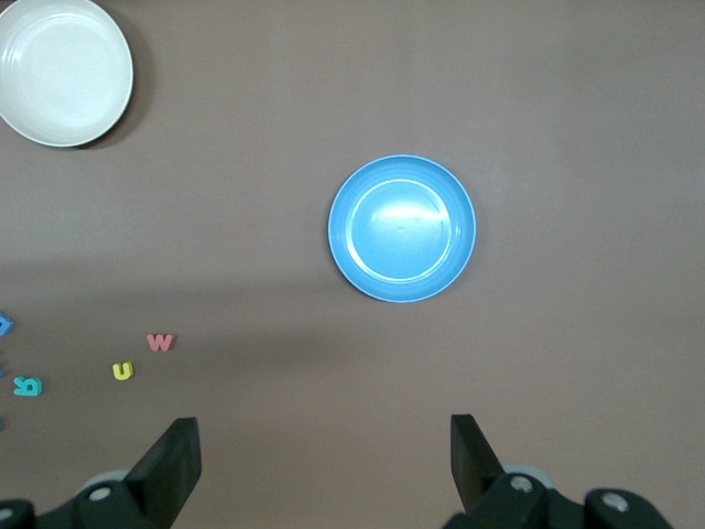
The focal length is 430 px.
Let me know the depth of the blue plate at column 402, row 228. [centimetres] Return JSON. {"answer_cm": 58.7}
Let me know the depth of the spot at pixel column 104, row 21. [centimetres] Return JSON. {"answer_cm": 56.5}
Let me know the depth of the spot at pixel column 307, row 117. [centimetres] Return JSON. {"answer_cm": 58.6}
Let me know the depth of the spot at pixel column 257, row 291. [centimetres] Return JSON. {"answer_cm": 60.2}
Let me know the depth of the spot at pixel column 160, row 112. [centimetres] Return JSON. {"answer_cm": 58.9}
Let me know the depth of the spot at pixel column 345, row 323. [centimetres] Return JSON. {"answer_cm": 60.3}
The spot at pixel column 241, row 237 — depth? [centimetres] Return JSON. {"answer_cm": 59.8}
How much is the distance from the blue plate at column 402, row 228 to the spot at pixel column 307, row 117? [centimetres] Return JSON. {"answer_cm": 20.1}
